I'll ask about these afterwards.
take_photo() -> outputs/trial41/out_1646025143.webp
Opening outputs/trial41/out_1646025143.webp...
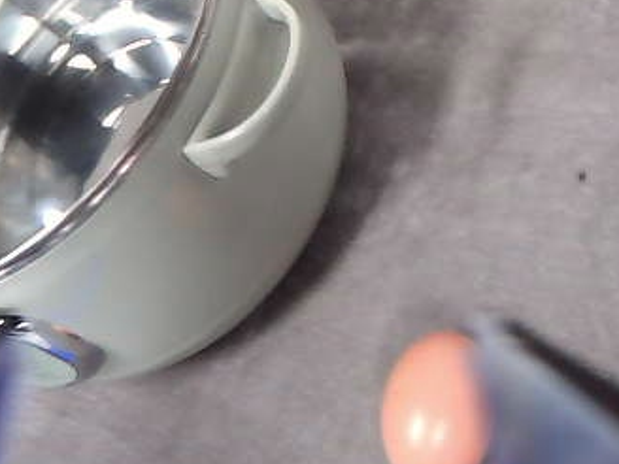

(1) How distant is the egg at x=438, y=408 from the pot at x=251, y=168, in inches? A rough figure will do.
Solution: Somewhere around 5 inches.
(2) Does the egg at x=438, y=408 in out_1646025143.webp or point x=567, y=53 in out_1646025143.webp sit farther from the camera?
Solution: Point x=567, y=53 in out_1646025143.webp.
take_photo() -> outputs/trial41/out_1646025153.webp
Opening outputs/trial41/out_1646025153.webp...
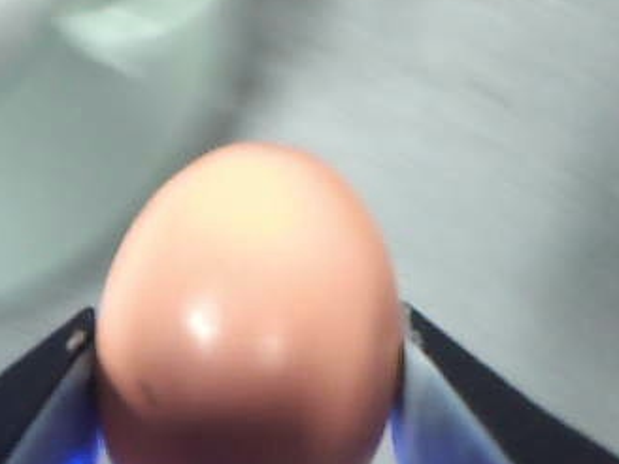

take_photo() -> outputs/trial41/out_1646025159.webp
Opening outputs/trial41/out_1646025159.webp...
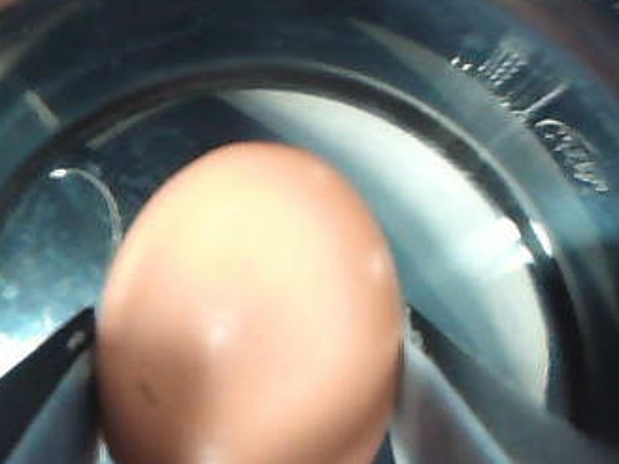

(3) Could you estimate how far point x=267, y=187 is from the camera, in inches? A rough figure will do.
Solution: The camera is 5 inches from point x=267, y=187.
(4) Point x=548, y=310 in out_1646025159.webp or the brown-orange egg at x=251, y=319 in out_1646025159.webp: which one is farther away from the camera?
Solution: Point x=548, y=310 in out_1646025159.webp sits farther back.
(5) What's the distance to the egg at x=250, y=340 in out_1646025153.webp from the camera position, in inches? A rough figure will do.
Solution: It's roughly 4 inches from the lens.
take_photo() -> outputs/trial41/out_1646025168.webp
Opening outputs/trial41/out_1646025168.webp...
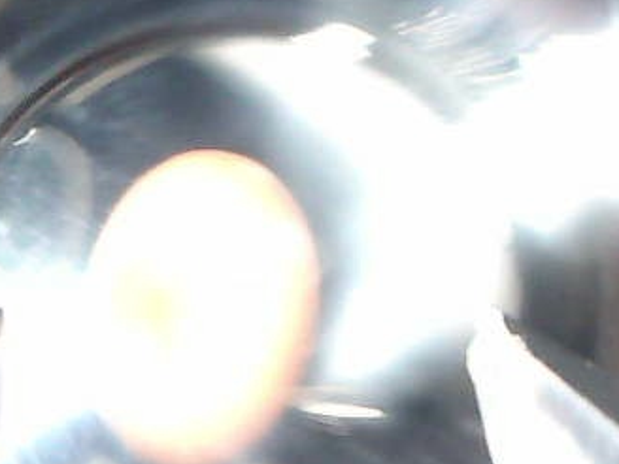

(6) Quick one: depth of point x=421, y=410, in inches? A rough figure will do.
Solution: Depth: 9 inches.
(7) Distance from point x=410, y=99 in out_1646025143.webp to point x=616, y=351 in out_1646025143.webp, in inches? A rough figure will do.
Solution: About 6 inches apart.
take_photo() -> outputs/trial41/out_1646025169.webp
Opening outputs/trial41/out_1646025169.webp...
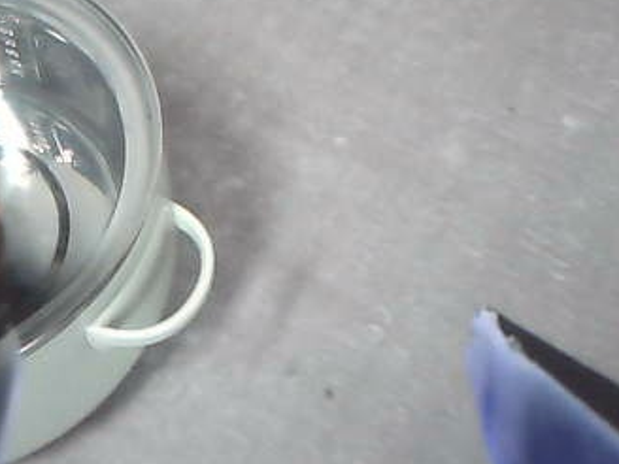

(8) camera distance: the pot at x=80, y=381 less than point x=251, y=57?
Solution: yes
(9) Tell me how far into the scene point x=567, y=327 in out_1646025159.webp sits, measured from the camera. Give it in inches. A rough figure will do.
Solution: Point x=567, y=327 in out_1646025159.webp sits about 8 inches away.
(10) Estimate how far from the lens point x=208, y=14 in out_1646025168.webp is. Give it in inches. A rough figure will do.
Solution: Maybe 8 inches.
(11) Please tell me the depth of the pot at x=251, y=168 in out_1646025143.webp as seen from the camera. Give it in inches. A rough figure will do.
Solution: Maybe 13 inches.
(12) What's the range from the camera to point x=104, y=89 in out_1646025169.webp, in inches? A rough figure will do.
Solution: Roughly 16 inches from the viewpoint.
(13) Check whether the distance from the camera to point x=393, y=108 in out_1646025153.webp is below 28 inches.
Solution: yes
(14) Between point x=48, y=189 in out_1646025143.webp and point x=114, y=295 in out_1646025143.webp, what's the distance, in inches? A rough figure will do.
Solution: roughly 6 inches
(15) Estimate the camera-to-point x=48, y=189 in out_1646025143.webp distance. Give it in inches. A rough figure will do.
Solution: Looks like 19 inches.
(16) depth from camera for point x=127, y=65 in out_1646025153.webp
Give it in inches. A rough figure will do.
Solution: That's 11 inches.
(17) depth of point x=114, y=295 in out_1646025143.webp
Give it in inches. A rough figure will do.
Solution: It's roughly 13 inches from the lens.
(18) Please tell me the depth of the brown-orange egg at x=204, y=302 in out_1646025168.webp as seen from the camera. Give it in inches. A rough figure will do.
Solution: Estimated at 8 inches.
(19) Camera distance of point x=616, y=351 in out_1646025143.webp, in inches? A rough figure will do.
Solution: I'd estimate 13 inches.
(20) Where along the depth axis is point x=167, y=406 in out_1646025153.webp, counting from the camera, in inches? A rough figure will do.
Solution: It's 4 inches away.
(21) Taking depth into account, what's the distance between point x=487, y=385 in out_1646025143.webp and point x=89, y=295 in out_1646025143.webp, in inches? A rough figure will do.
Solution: Somewhere around 9 inches.
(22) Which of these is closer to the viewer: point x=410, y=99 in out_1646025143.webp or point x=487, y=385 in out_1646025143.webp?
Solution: The closer one is point x=487, y=385 in out_1646025143.webp.
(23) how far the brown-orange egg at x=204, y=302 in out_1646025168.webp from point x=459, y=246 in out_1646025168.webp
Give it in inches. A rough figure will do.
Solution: Around 3 inches, point to point.
